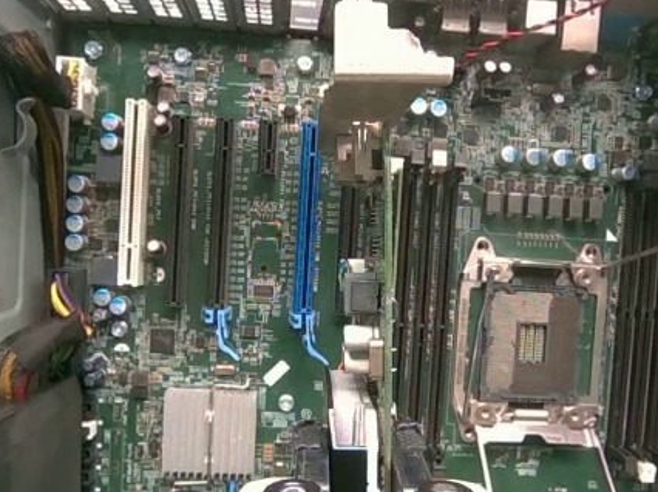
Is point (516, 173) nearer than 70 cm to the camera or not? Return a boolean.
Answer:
True
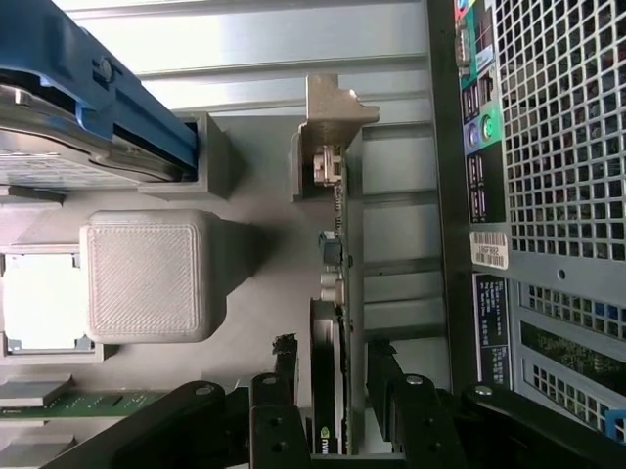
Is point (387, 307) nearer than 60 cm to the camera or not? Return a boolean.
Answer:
True
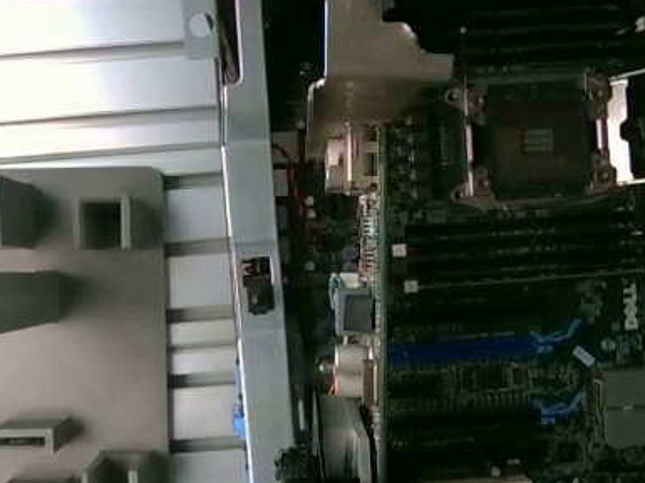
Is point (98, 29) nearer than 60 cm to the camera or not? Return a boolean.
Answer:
True
